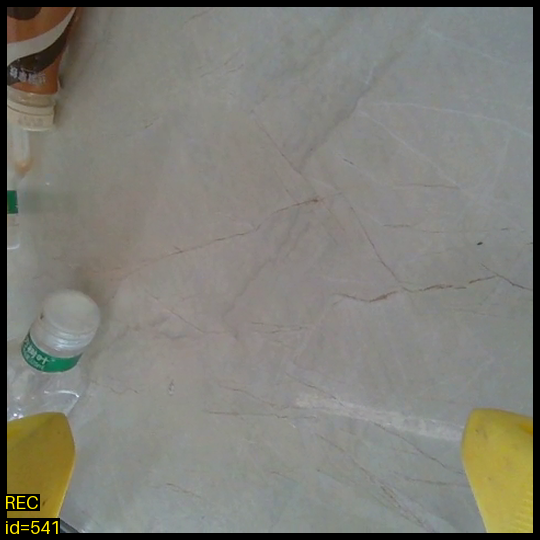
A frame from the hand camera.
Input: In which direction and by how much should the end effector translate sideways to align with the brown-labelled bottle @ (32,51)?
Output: Left 14.9 centimeters
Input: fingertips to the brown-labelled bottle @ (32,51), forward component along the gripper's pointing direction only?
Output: About 24.0 centimeters
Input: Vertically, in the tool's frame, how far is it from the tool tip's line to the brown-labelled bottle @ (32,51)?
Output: Up 7.8 centimeters
